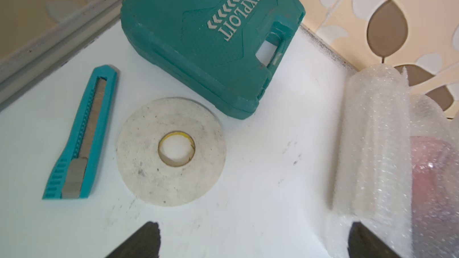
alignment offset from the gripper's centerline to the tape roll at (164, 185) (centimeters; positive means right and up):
[-10.1, -6.8]
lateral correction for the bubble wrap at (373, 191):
right
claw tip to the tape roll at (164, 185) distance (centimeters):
15.8
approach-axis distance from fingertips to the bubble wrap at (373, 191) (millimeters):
119
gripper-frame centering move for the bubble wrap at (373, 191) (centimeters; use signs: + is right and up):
[15.4, -9.6]
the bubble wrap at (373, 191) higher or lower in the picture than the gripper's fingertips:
higher
